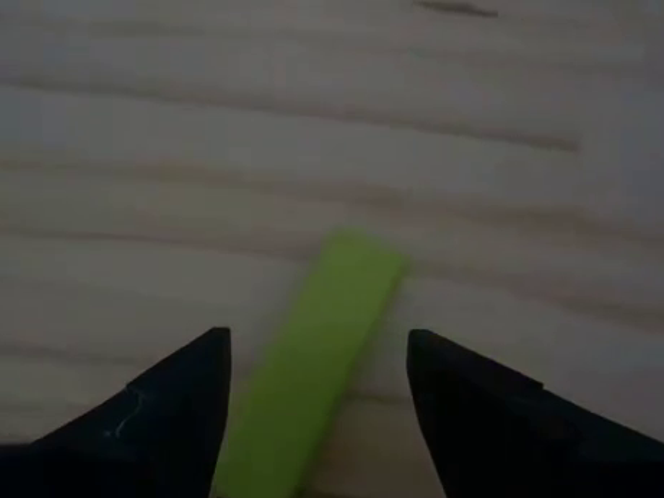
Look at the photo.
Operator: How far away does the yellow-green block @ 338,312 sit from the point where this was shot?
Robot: 0.127 metres.
